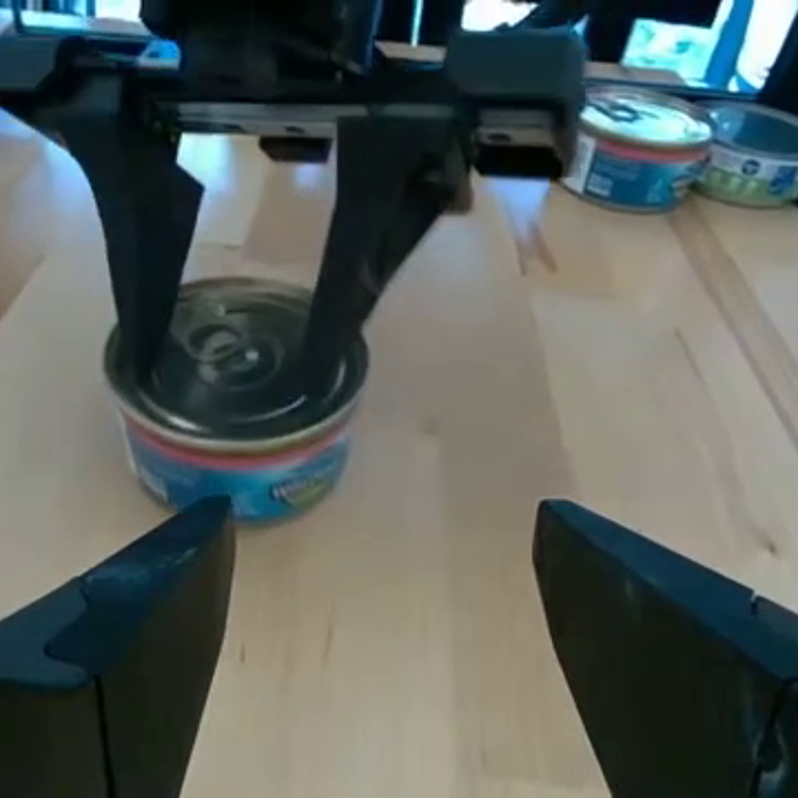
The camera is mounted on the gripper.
Work out how far the gripper fingertips are from the tin @ [236, 440]. (Unit: millimeters) 98 millimetres
